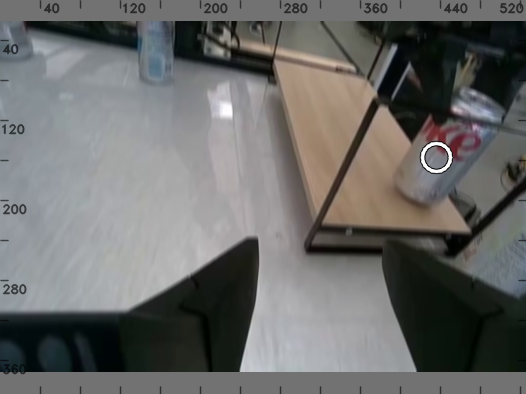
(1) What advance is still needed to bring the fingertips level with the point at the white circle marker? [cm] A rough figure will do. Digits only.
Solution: 23
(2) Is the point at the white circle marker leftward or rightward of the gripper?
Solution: right
